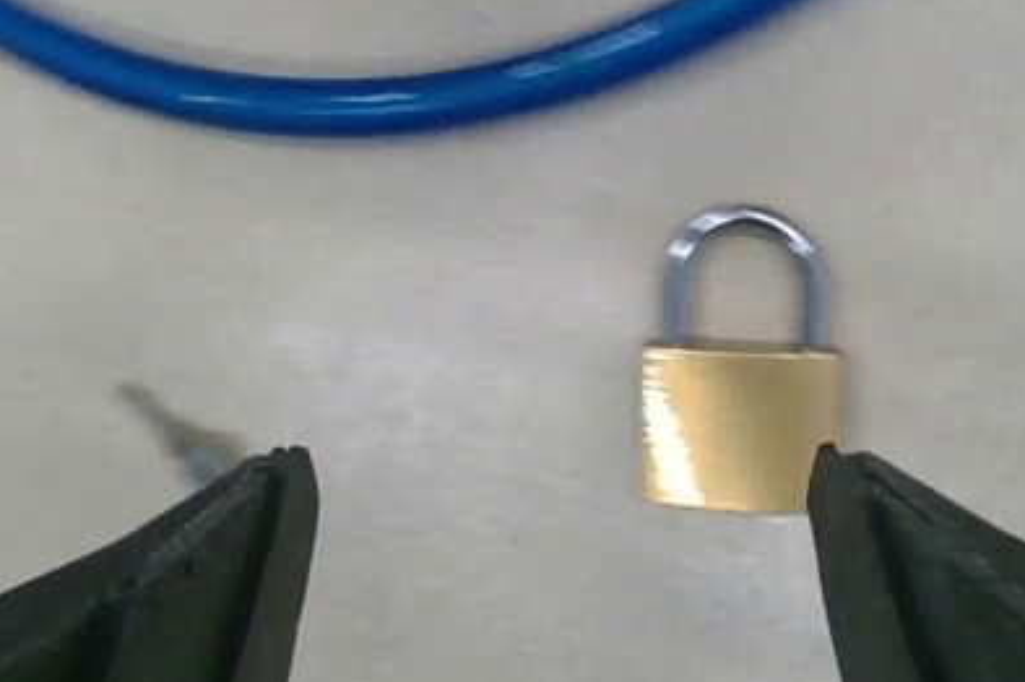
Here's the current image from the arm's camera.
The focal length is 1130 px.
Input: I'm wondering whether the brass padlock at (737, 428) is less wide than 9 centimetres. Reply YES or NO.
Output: YES.
